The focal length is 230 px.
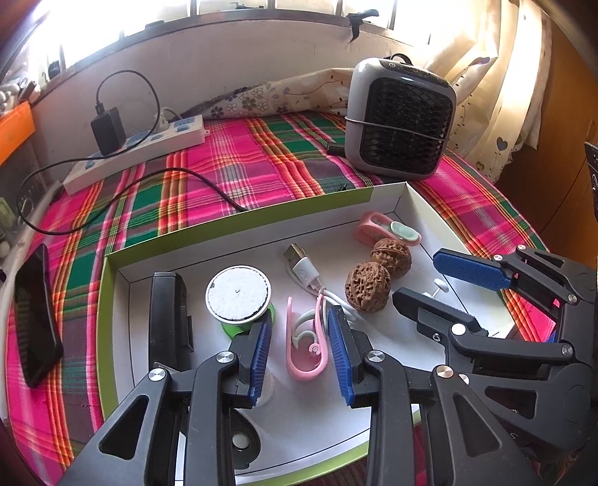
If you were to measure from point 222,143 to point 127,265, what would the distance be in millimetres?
225

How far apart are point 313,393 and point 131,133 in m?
0.493

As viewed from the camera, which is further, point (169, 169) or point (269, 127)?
point (269, 127)

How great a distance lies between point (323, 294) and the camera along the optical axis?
0.462ft

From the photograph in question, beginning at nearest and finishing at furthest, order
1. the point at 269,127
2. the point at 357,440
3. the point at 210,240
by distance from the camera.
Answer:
the point at 357,440
the point at 210,240
the point at 269,127

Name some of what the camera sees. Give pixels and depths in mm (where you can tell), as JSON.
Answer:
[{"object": "grey fan", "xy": [400, 120], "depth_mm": 186}, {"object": "black block", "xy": [168, 318], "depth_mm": 105}, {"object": "phone", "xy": [36, 314]}, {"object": "white USB cable", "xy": [303, 267]}, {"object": "power strip", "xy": [138, 150], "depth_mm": 243}, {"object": "round white disc", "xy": [238, 294], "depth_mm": 111}]

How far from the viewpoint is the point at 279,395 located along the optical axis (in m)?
0.109

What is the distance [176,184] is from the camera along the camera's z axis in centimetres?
21.8

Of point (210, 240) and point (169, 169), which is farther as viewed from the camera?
point (169, 169)

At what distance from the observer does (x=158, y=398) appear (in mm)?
53

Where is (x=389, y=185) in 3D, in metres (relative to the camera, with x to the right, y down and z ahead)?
(0.074, -0.056, 0.173)

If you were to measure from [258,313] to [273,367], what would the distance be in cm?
3.8

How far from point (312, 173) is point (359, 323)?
16.6 cm

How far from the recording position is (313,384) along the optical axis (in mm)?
114

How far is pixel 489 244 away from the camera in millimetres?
192

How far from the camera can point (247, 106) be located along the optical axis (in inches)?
12.99

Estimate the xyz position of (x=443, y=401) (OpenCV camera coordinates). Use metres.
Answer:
(0.045, 0.046, 0.050)

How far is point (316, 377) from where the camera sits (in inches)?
4.58
